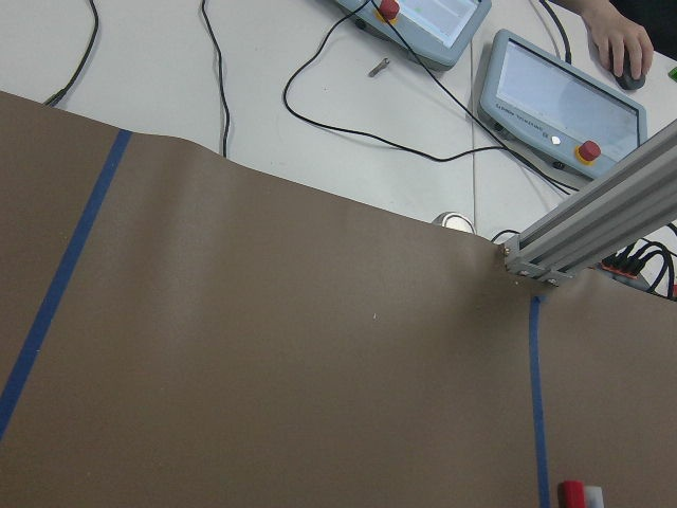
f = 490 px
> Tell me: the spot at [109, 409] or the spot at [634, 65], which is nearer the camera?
The spot at [109, 409], it seems.
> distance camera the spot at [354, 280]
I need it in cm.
It's about 43 centimetres away.
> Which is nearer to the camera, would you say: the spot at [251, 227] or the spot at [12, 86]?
The closer one is the spot at [251, 227].
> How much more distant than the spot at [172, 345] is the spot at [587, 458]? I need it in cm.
Close to 8 centimetres.
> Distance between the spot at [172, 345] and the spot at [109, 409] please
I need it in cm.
roughly 6 centimetres
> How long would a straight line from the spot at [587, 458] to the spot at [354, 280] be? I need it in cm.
Straight line: 26 centimetres.
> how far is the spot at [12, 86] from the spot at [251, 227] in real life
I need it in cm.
33 centimetres
